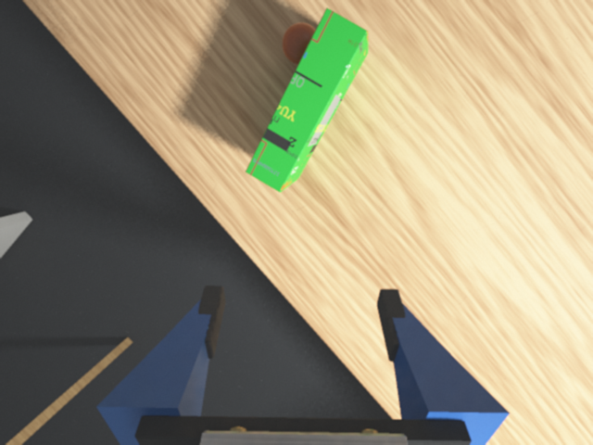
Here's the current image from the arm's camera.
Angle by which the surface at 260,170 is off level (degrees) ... 0°
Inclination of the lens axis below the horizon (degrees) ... 71°
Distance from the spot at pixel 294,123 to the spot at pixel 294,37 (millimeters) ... 101 mm
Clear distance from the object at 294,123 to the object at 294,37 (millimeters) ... 5 mm
